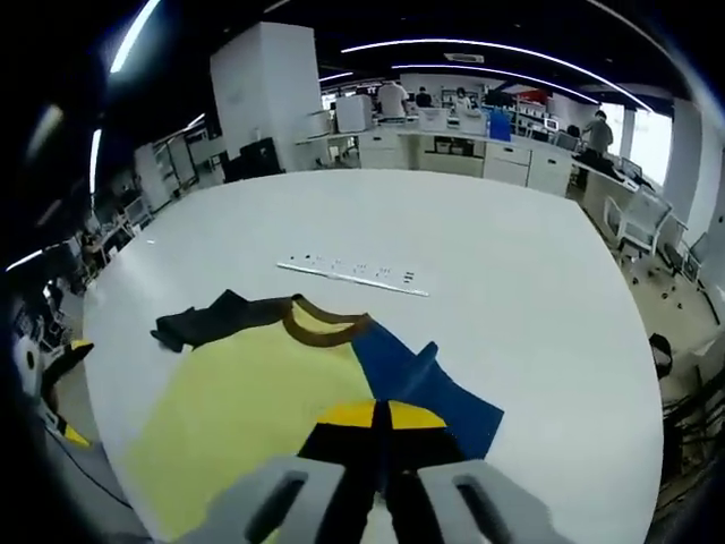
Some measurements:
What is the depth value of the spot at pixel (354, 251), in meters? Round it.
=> 0.44m
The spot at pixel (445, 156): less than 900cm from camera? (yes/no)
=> yes
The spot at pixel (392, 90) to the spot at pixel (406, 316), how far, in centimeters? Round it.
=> 440cm
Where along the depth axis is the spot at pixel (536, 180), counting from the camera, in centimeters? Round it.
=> 153cm
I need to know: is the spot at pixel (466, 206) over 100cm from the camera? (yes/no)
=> no
